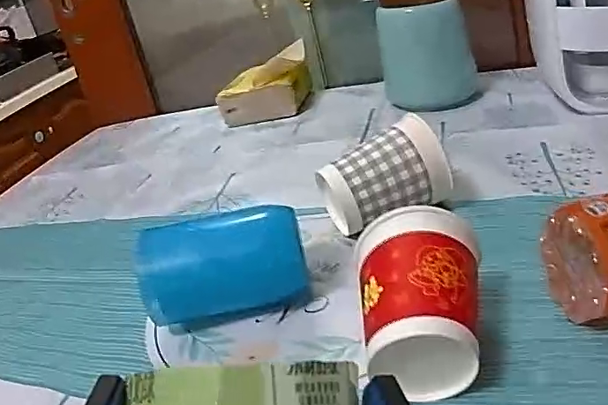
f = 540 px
Q1. If the grey checked paper cup at pixel (398, 169) and the red paper cup at pixel (417, 269) were slid sideways until both sat on one line of sight from the camera, which would be hidden behind the other, the grey checked paper cup at pixel (398, 169) or the red paper cup at pixel (417, 269)? Format: JSON
A1. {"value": "the grey checked paper cup"}

Q2. After swapping the grey checked paper cup at pixel (398, 169) with the blue cup at pixel (241, 261), is the blue cup at pixel (241, 261) on the left or right side of the grey checked paper cup at pixel (398, 169), as seen by the camera? Format: JSON
A2. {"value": "right"}

Q3. A gripper starting at the camera moves straight at a fixed speed. Which of the red paper cup at pixel (417, 269) or the grey checked paper cup at pixel (398, 169) takes less time to reach? Format: JSON
A3. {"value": "the red paper cup"}

Q4. If you convert top-origin pixel y to y-up coordinates using y' = height - y, which has the larger y', the blue cup at pixel (241, 261) or the grey checked paper cup at pixel (398, 169)? Format: JSON
A4. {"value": "the grey checked paper cup"}

Q5. Suppose a haze effect is added that grows stronger toward the top of the picture; which of the blue cup at pixel (241, 261) or the grey checked paper cup at pixel (398, 169) looks hazier? Format: JSON
A5. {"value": "the grey checked paper cup"}

Q6. If the grey checked paper cup at pixel (398, 169) were pushed directly away from the centre of the photo, which way would it move in the image, left or right? Format: JSON
A6. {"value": "right"}

